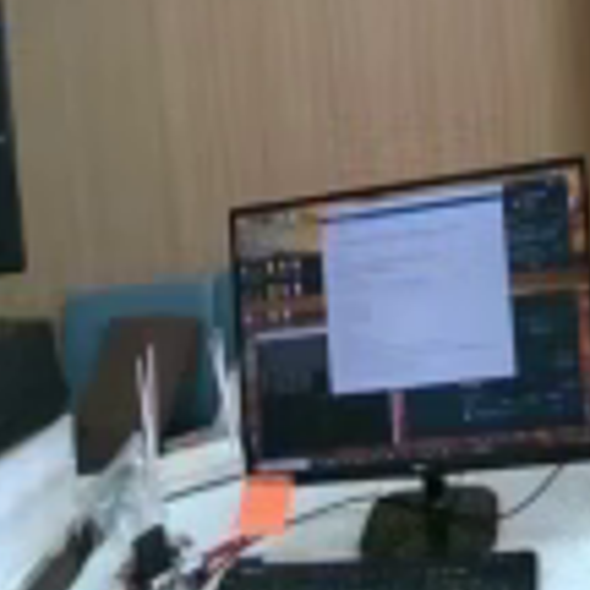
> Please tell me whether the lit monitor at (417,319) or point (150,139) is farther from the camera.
Point (150,139)
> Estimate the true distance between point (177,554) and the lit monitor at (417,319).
About 0.46 m
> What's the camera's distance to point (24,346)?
About 1.36 m
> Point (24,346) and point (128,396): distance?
About 1.15 m
